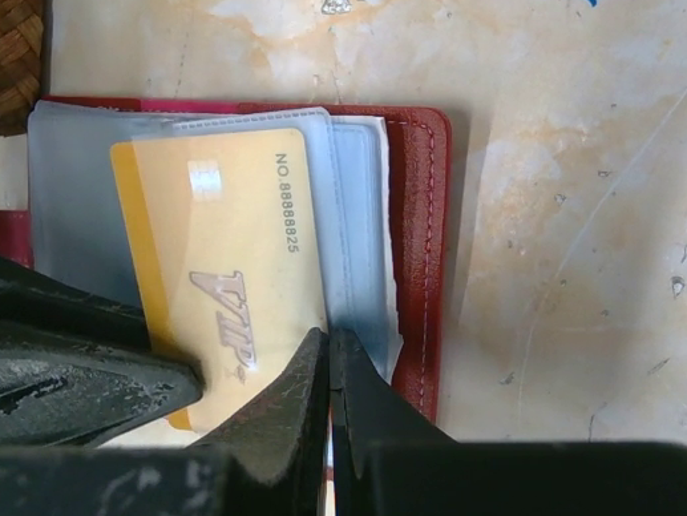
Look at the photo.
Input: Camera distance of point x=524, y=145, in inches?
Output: The depth is 5.0 in.
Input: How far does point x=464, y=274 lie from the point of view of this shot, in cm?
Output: Roughly 13.8 cm from the viewpoint.
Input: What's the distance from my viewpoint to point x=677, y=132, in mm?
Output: Maybe 111 mm.
